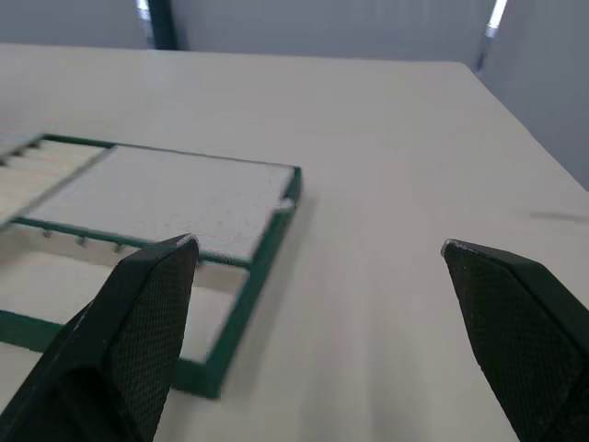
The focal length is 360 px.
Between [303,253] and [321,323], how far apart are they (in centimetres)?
4.9

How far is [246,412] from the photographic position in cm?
13.8

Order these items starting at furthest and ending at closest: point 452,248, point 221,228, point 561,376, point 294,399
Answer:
point 221,228, point 294,399, point 452,248, point 561,376

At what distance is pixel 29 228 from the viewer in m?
0.194

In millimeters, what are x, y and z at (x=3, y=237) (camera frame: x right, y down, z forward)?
(-156, 8, 190)

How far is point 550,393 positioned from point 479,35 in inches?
41.83

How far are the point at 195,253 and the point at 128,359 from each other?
0.130 feet

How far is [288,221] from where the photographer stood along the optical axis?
0.745ft

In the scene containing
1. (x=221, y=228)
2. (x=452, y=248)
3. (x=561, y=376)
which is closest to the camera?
(x=561, y=376)

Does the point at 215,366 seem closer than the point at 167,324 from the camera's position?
No

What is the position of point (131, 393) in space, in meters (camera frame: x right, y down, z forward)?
(-0.028, 0.030, 0.061)

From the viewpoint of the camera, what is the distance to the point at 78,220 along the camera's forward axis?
196 millimetres

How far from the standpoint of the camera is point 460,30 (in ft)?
2.934

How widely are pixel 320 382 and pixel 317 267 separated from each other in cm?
6.6

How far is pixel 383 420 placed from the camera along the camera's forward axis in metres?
0.136

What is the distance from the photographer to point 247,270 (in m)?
0.173

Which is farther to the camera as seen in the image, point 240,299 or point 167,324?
point 240,299

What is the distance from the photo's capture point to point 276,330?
16.7 centimetres

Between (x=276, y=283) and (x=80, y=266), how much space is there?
0.105 metres

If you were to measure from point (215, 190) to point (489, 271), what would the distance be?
16.7 centimetres

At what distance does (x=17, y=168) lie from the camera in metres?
0.242

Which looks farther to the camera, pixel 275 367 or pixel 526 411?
pixel 275 367

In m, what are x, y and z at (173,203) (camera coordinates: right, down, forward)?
(-0.069, -0.010, 0.205)
